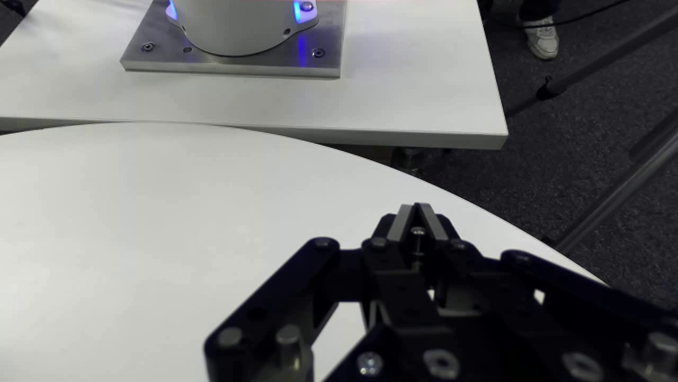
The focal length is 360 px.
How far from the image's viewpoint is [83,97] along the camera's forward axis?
0.400 metres

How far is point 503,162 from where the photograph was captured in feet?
3.991

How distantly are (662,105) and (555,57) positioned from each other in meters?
0.406

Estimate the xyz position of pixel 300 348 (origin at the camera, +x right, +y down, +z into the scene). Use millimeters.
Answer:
(-8, 38, 87)

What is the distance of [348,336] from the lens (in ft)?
0.871

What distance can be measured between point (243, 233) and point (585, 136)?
1.364 m

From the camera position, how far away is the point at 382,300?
0.093 m

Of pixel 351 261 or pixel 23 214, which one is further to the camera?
pixel 23 214

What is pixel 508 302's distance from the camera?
0.092m

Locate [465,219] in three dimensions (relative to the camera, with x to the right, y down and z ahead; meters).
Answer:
(0.112, 0.025, 0.310)

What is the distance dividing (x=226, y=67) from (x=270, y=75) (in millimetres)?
50

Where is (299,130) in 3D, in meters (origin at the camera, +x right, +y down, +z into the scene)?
(-0.035, -0.062, 0.375)

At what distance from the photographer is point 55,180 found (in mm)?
342

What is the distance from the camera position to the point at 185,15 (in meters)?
0.394

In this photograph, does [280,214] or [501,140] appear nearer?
[280,214]

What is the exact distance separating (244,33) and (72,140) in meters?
0.207

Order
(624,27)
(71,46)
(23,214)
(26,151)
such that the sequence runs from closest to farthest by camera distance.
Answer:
(23,214), (26,151), (71,46), (624,27)

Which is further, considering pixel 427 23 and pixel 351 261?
pixel 427 23

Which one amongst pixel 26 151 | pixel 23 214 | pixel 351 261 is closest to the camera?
pixel 351 261

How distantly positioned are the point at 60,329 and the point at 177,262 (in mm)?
93

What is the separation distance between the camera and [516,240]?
29.8 cm

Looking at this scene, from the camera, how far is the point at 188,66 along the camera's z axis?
1.349 feet

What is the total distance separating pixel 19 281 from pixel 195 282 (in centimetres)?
14.4
